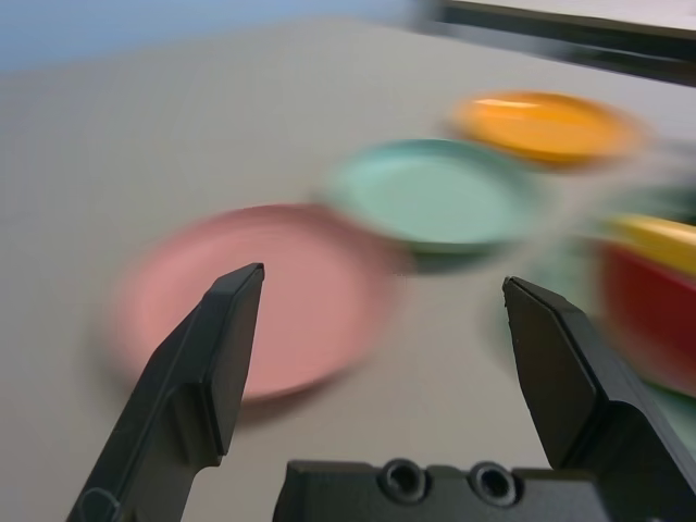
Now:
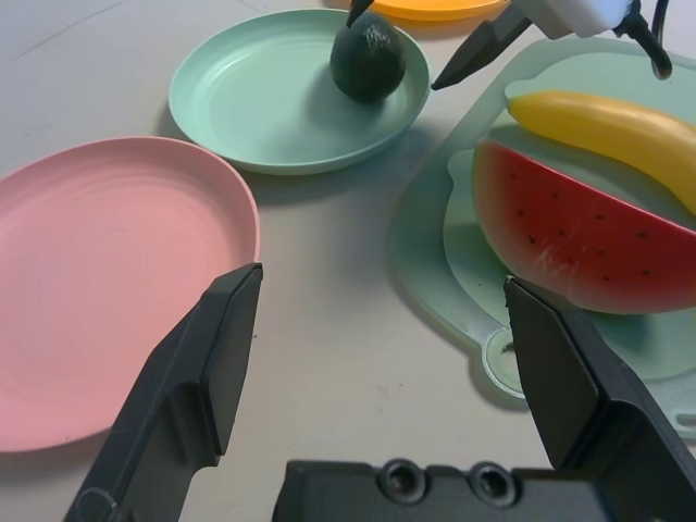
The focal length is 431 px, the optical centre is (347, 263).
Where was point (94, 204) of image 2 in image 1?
[254, 248]
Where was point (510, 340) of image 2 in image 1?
hidden
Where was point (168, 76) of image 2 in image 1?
[319, 171]
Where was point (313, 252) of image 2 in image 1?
[427, 314]
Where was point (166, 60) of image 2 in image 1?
[320, 160]
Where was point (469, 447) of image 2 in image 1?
hidden
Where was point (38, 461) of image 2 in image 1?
hidden
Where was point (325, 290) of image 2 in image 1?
[436, 344]
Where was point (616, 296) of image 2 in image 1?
out of view
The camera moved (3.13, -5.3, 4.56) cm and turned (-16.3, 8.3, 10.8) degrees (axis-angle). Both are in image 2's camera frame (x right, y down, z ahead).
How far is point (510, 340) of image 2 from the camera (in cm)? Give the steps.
In image 1: hidden, so can't triangulate
Estimated depth ≈ 21.9 cm
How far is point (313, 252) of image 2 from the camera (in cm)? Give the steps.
In image 1: (427, 314)
Lens distortion: small
Corrected for the turn = (427, 314) rotated by (16.3, -8.3, -10.8) degrees = (361, 181)
Parallax in y = 181 - 252 = -71 px
Pixels from centre = 181 - 263 = -82 px
Depth = (focal length * move down - pixels from centre * move ahead) / parallax = (431 * (-5.3) - (-82) * 4.56) / (-71) = (-2284.3 - (-373.92)) / (-71) = -1910.38 / (-71) = 26.9 cm
